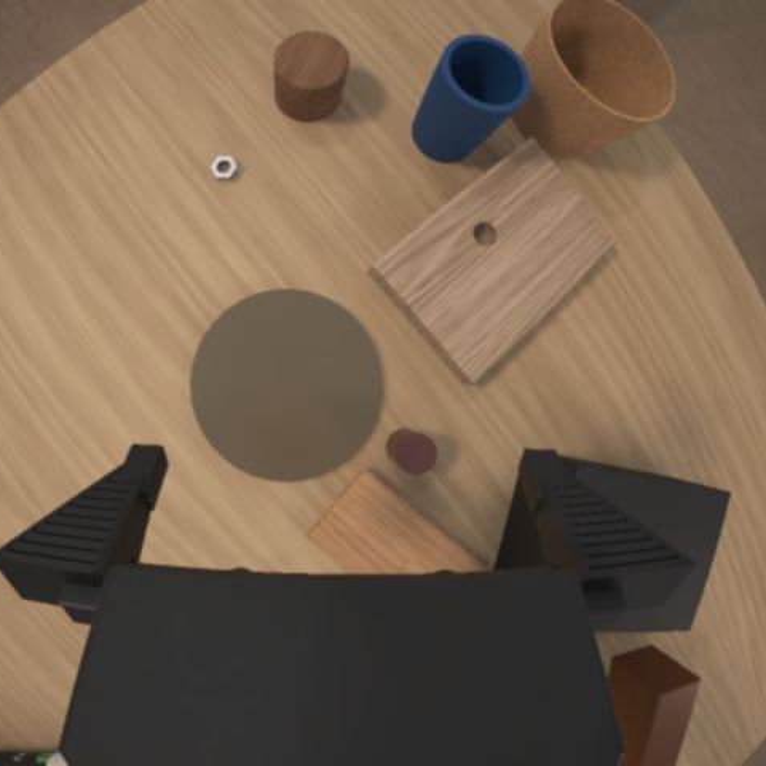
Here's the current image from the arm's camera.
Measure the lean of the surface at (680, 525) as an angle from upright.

roughly 90 deg

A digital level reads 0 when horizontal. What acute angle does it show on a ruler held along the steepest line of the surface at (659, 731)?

roughly 1 deg

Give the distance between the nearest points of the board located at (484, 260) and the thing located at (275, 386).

roughly 22 mm

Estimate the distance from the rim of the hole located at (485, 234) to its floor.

roughly 12 mm

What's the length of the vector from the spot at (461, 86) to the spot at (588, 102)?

roughly 73 mm

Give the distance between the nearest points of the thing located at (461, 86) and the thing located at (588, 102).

roughly 22 mm

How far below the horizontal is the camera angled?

roughly 79 deg

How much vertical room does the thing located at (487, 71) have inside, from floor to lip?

roughly 73 mm

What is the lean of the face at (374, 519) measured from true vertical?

roughly 90 deg

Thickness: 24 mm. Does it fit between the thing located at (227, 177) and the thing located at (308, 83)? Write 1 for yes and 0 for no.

1

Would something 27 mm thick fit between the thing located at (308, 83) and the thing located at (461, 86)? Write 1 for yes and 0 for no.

1

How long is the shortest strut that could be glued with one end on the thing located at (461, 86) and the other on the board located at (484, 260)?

roughly 14 mm

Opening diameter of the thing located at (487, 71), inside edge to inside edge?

roughly 39 mm

